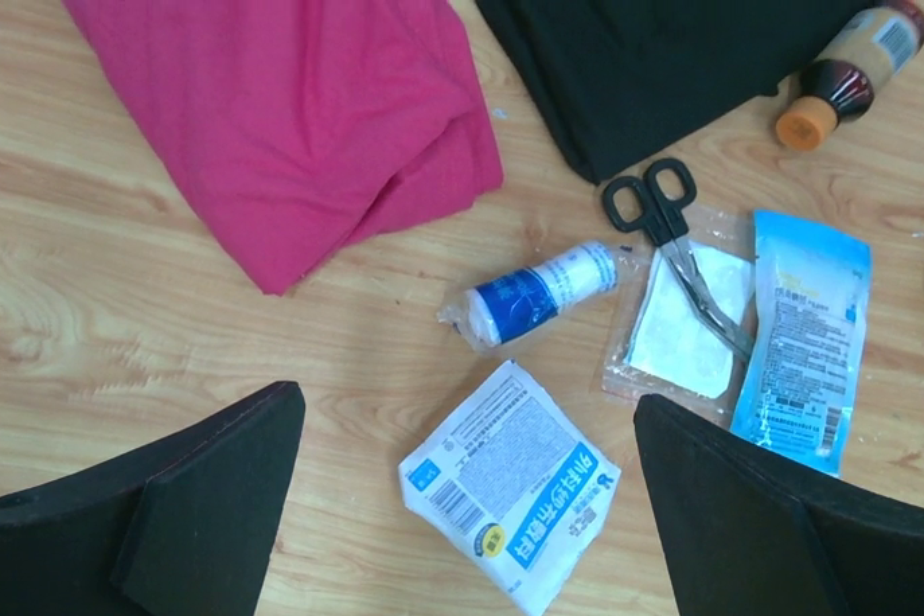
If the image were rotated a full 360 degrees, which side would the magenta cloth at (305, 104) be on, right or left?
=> left
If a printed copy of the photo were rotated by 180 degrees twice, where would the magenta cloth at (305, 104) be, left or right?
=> left
